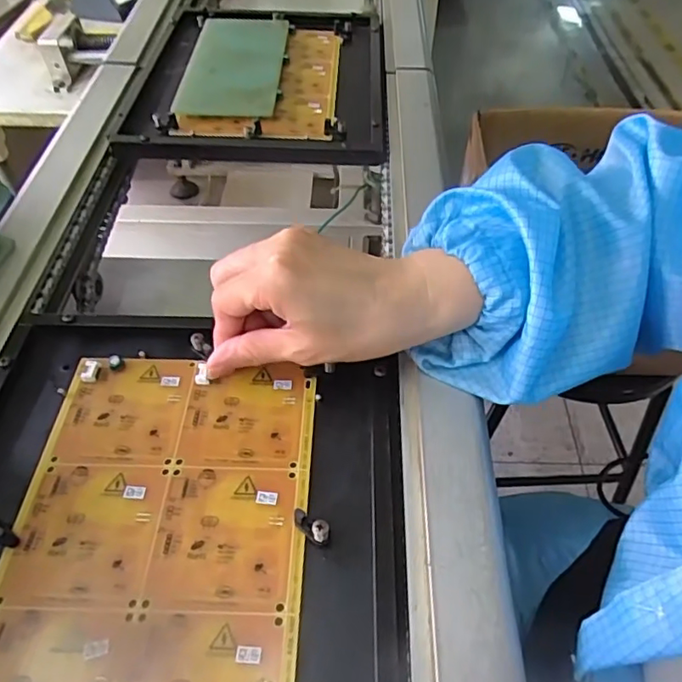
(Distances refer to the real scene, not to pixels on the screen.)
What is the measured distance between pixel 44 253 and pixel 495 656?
0.382 meters

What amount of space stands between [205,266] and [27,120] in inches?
14.94

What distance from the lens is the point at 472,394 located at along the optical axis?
31.8 centimetres

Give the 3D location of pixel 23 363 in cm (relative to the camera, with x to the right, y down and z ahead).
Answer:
(-18.9, 1.4, 33.9)

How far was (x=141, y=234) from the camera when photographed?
86.4 centimetres

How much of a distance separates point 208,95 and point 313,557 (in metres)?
0.424

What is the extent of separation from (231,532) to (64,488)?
9.2 centimetres

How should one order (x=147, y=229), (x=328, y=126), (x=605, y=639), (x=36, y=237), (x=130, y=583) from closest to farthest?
(x=605, y=639)
(x=130, y=583)
(x=36, y=237)
(x=328, y=126)
(x=147, y=229)

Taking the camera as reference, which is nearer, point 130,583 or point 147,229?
point 130,583

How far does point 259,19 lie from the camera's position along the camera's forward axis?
0.627 meters

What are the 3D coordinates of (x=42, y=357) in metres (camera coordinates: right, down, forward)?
(-0.181, 0.010, 0.343)

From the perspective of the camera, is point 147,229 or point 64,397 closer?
point 64,397

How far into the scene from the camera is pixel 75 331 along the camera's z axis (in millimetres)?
353

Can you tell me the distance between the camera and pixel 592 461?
43.70 inches

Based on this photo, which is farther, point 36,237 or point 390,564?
point 36,237

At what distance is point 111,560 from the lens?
0.882 feet

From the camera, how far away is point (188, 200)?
875 mm

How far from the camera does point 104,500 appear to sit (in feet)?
0.943

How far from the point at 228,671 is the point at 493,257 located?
23.3cm

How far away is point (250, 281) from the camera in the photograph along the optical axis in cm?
29.1

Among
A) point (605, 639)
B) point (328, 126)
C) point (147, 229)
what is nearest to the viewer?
point (605, 639)

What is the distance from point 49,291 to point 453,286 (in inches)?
10.93

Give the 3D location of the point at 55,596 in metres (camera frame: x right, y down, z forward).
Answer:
(-0.130, 0.117, 0.259)
